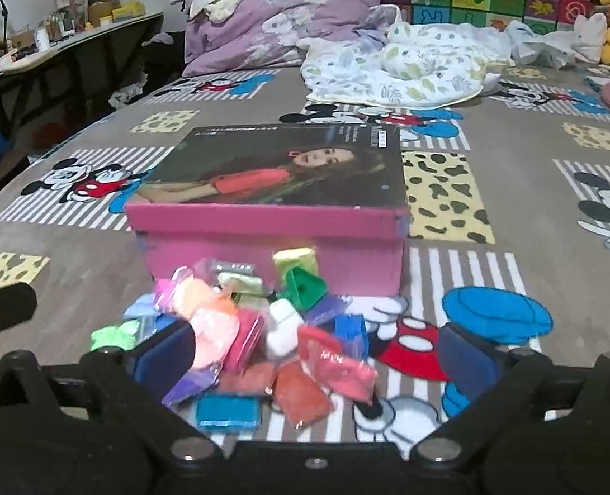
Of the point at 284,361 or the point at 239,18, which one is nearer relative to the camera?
the point at 284,361

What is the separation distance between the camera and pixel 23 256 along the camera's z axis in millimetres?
514

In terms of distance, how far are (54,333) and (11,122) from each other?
4.102 feet

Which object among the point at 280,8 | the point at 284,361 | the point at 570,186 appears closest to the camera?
the point at 284,361

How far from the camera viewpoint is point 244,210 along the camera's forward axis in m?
0.376

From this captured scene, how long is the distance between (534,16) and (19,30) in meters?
2.409

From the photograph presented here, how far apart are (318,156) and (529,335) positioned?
294 millimetres

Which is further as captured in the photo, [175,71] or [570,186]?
[175,71]

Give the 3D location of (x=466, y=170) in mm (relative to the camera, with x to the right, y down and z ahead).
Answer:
(262, -125, 634)

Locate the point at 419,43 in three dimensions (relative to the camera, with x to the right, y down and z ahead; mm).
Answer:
(312, -558, 1011)

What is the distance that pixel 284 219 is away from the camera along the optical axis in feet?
1.234

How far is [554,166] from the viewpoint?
63.4 centimetres

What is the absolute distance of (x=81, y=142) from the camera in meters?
0.891

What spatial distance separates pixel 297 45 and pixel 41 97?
1.507 m

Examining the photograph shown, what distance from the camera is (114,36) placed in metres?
1.818

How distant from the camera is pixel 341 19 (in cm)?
124.6

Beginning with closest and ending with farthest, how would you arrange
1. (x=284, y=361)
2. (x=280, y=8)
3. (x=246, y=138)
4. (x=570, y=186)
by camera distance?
(x=284, y=361) → (x=246, y=138) → (x=570, y=186) → (x=280, y=8)

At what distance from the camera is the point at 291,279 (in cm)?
38.3

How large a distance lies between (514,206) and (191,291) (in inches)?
17.63

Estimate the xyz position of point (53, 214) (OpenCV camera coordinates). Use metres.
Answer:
(-0.421, -0.051, 0.603)

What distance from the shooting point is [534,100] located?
0.943 meters

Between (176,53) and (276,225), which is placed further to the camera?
(176,53)

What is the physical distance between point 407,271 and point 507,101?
73.0 cm
